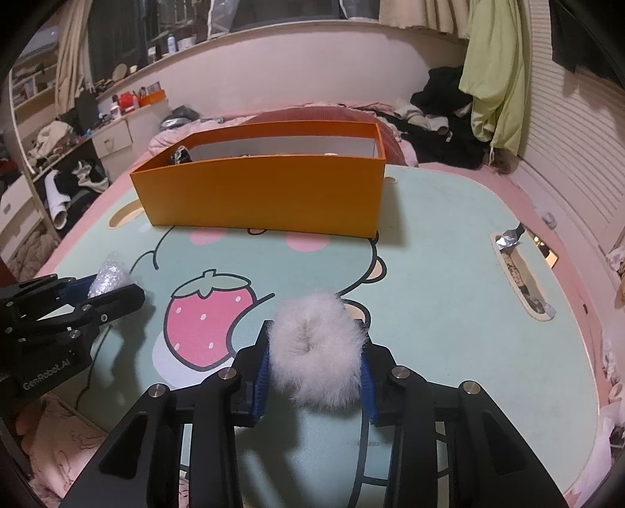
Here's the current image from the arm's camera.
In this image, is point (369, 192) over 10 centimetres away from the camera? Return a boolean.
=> True
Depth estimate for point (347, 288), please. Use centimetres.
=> I'd estimate 15.5 centimetres.
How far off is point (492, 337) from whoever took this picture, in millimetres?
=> Point (492, 337) sits about 117 millimetres away.
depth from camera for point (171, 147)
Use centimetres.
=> Approximately 23.6 centimetres.
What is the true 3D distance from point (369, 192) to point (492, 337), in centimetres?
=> It's about 13.1 centimetres.
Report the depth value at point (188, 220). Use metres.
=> Its depth is about 0.209 metres.
